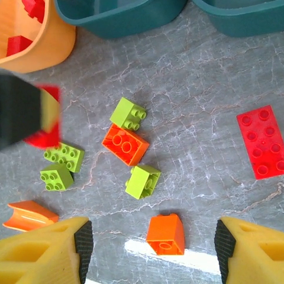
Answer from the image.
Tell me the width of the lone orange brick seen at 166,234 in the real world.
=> Probably around 4.0 cm.
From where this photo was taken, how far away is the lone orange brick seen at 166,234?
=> Approximately 23.4 cm.
